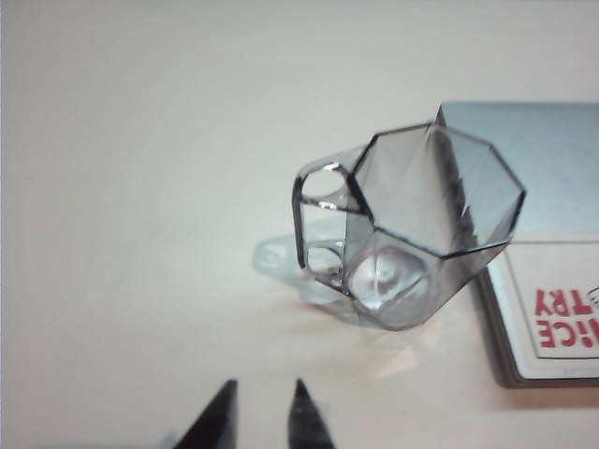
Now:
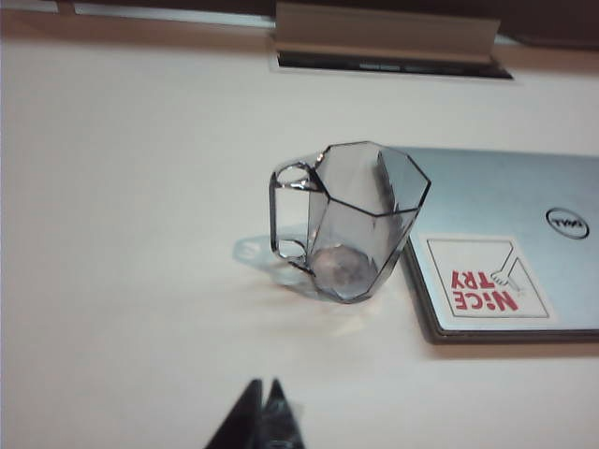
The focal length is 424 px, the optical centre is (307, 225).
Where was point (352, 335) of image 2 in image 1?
[402, 376]
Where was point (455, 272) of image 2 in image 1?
[540, 291]
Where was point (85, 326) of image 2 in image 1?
[76, 365]
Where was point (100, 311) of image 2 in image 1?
[94, 345]
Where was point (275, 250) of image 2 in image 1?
[304, 266]
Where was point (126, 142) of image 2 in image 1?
[125, 109]
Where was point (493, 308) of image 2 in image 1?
[590, 344]
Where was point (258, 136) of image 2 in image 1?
[284, 93]
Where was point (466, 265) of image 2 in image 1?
[555, 279]
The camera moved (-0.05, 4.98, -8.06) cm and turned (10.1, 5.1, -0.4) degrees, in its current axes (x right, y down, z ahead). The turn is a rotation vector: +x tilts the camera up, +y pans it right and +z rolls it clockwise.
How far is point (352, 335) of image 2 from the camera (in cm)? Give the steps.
Same point in image 1: (402, 376)
Lens distortion: small
Without the rotation = (402, 376) rotated by (-10.1, -5.1, 0.4) degrees = (368, 464)
Shift in y = 464 - 335 = 129 px
Pixels from centre = 464 - 225 = 239 px
Depth = (focal length * move down - pixels from centre * move ahead) / shift = (424 * 4.98 - 239 * (-8.06)) / 129 = (2111.52 - (-1926.34)) / 129 = 4037.86 / 129 = 31.3 cm
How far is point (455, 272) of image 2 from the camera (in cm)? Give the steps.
Same point in image 1: (540, 291)
Lens distortion: small
Without the rotation = (540, 291) rotated by (-10.1, -5.1, 0.4) degrees = (501, 367)
Shift in y = 367 - 272 = 95 px
Pixels from centre = 367 - 225 = 142 px
Depth = (focal length * move down - pixels from centre * move ahead) / shift = (424 * 4.98 - 142 * (-8.06)) / 95 = (2111.52 - (-1144.52)) / 95 = 3256.04 / 95 = 34.3 cm
